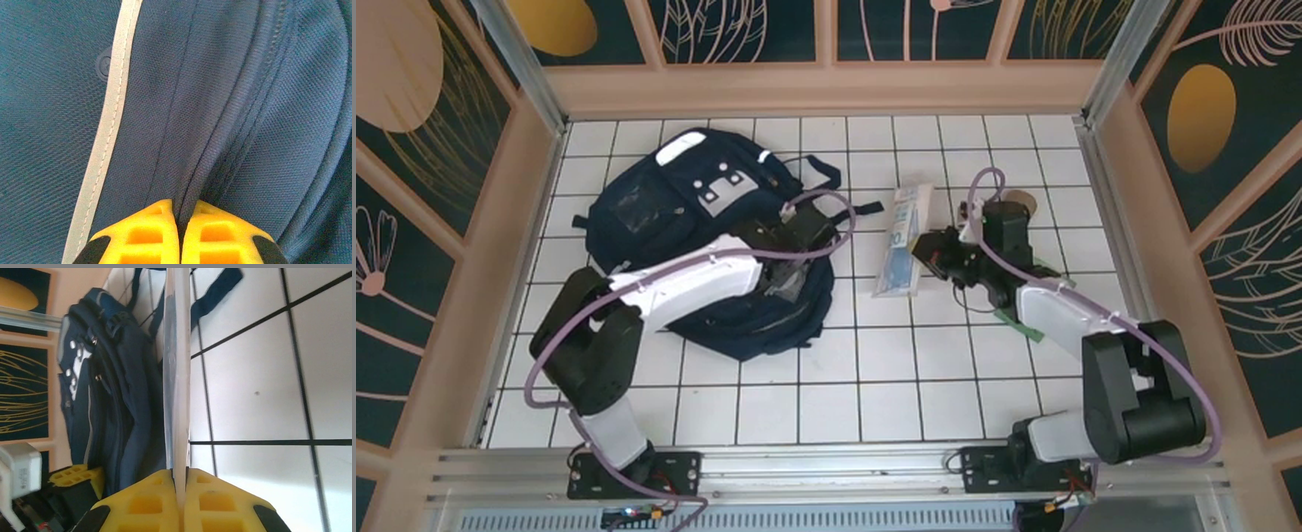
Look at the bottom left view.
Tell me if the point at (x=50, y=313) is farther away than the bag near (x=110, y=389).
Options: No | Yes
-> Yes
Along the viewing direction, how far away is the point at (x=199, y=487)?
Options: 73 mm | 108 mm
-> 73 mm
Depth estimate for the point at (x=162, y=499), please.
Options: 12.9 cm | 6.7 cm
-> 6.7 cm
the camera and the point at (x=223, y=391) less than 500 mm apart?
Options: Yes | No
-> Yes
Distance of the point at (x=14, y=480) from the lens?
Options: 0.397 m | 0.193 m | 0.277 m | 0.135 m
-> 0.193 m
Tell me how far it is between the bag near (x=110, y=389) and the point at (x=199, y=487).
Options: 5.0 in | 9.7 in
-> 9.7 in
